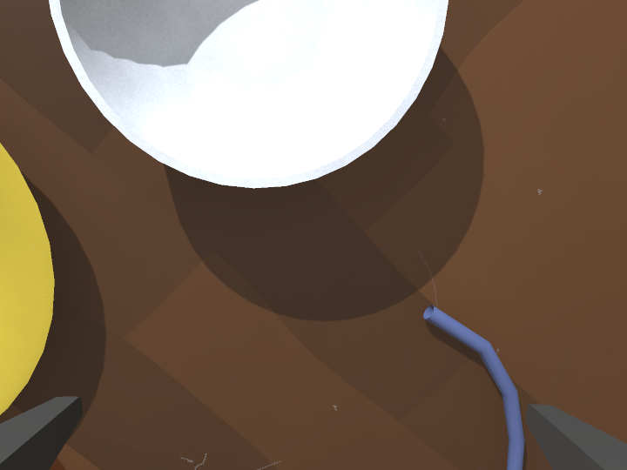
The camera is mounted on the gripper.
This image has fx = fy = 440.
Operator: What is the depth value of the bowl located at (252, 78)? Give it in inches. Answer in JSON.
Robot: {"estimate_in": 6.4}
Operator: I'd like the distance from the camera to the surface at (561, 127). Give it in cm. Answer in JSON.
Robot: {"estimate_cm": 17.7}
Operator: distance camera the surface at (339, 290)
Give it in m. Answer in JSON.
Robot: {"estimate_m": 0.185}
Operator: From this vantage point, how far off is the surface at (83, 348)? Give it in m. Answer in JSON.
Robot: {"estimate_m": 0.183}
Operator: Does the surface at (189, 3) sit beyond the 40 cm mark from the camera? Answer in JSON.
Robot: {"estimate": false}
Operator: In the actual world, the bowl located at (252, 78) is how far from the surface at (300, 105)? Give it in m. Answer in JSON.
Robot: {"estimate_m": 0.021}
